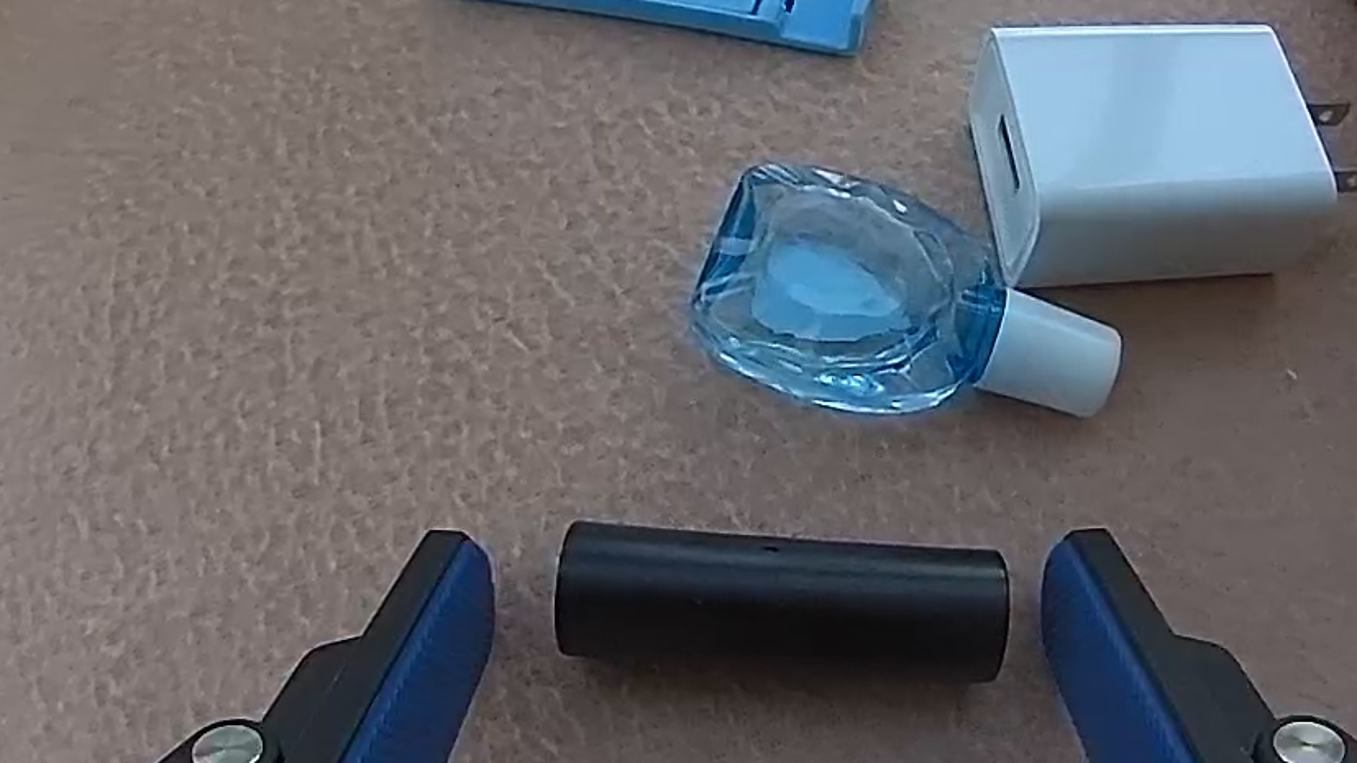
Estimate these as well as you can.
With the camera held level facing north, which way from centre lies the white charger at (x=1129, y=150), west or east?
east
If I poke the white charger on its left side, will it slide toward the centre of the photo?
no
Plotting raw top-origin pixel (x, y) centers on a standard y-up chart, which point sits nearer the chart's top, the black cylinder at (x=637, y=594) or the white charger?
the black cylinder
